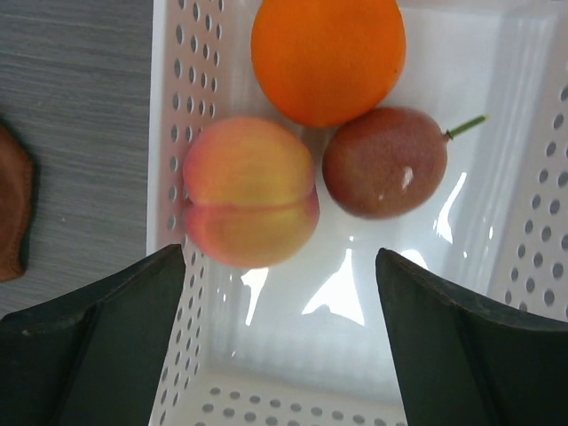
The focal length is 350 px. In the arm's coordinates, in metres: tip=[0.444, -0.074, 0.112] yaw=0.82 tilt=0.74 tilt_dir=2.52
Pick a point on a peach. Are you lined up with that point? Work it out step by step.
Peach: at (253, 212)
Where the gripper would land, going straight down: (284, 242)
Gap right in the image ≈ -0.014 m
Gap up in the image ≈ 0.015 m
Image right, in the arm's axes = (cos(yaw), sin(yaw)) = (cos(0.82), sin(0.82)) = (0.682, 0.731)
Image up, in the arm's axes = (-sin(yaw), cos(yaw)) = (-0.731, 0.682)
Move = gap right * image right + gap up * image up = -0.014 * (0.682, 0.731) + 0.015 * (-0.731, 0.682) = (-0.021, 0.000) m
Goal = tip + move = (0.444, -0.074) + (-0.021, 0.000) = (0.423, -0.074) m
Length of the move = sqrt((-0.021)^2 + 0.000^2) = 0.021 m
Lined up (within 0.02 m)? 0.021 >= 0.02, so no
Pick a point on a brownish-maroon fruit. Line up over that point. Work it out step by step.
Brownish-maroon fruit: at (385, 159)
Where the gripper would land, going straight down: (284, 242)
Gap right in the image ≈ 0.047 m
Gap up in the image ≈ 0.042 m
Image right, in the arm's axes = (cos(yaw), sin(yaw)) = (cos(0.82), sin(0.82)) = (0.682, 0.731)
Image up, in the arm's axes = (-sin(yaw), cos(yaw)) = (-0.731, 0.682)
Move = gap right * image right + gap up * image up = 0.047 * (0.682, 0.731) + 0.042 * (-0.731, 0.682) = (0.001, 0.063) m
Goal = tip + move = (0.444, -0.074) + (0.001, 0.063) = (0.445, -0.011) m
Length of the move = sqrt(0.001^2 + 0.063^2) = 0.063 m
Already lined up (within 0.02 m)? 0.063 >= 0.02, so no
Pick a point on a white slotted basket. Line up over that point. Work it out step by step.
White slotted basket: at (280, 343)
Where the gripper would land, going straight down: (284, 242)
Gap right in the image ≈ -0.009 m
Gap up in the image ≈ -0.093 m
Image right, in the arm's axes = (cos(yaw), sin(yaw)) = (cos(0.82), sin(0.82)) = (0.682, 0.731)
Image up, in the arm's axes = (-sin(yaw), cos(yaw)) = (-0.731, 0.682)
Move = gap right * image right + gap up * image up = -0.009 * (0.682, 0.731) + (-0.093) * (-0.731, 0.682) = (0.062, -0.070) m
Goal = tip + move = (0.444, -0.074) + (0.062, -0.070) = (0.506, -0.144) m
Length of the move = sqrt(0.062^2 + (-0.070)^2) = 0.094 m
Already lined up (within 0.02 m)? 0.094 >= 0.02, so no
